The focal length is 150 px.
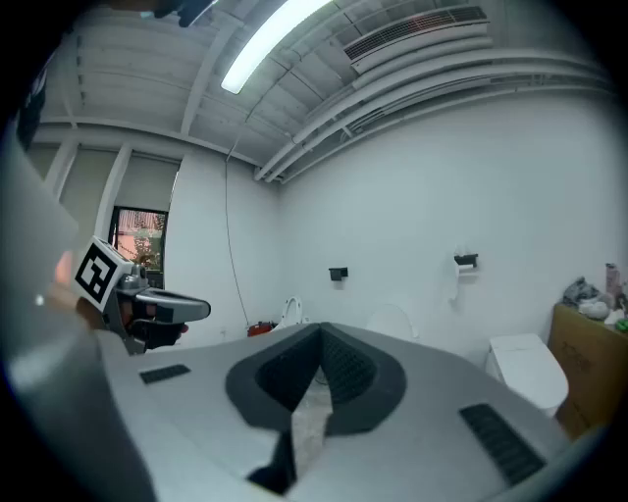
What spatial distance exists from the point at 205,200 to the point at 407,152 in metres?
2.408

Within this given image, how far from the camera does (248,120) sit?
144.3cm

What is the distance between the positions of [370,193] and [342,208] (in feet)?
1.147

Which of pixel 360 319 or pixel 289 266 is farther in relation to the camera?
pixel 289 266

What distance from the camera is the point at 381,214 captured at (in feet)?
4.397

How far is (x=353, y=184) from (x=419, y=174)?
68.9cm

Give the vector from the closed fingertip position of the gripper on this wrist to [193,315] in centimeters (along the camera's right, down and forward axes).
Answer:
(-15.2, 3.2, 4.2)

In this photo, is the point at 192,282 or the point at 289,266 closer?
the point at 192,282

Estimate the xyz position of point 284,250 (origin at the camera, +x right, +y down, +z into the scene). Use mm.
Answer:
(-527, 18, 2315)

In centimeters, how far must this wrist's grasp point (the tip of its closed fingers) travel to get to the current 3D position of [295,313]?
153.7

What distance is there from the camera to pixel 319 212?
1866 millimetres

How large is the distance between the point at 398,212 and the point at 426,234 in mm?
316

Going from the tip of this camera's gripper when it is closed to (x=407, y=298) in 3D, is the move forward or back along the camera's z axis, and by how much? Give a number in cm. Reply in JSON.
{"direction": "forward", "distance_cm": 102.5}

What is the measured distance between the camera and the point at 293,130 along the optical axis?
1.735m

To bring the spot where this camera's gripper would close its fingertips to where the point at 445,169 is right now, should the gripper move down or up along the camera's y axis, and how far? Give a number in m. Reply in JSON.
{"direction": "up", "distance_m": 0.744}

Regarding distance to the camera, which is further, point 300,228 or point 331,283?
point 300,228

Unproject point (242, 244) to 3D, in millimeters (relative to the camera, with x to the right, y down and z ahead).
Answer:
(-1038, -66, 1939)

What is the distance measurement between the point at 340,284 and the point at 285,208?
60.81 inches

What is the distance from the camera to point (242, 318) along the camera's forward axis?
5.766 ft

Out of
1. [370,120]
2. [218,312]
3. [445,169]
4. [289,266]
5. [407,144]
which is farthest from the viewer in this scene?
[289,266]

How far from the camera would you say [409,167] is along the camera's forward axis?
1154 millimetres

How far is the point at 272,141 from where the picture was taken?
1863mm

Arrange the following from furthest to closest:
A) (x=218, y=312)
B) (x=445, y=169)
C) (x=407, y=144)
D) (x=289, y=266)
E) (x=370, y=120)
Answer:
1. (x=289, y=266)
2. (x=218, y=312)
3. (x=370, y=120)
4. (x=407, y=144)
5. (x=445, y=169)

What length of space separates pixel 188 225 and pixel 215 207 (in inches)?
16.58

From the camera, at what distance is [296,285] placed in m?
2.068

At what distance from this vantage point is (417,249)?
3.644ft

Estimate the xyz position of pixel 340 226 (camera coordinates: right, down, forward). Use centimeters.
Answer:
(25.7, -25.3, 164.8)
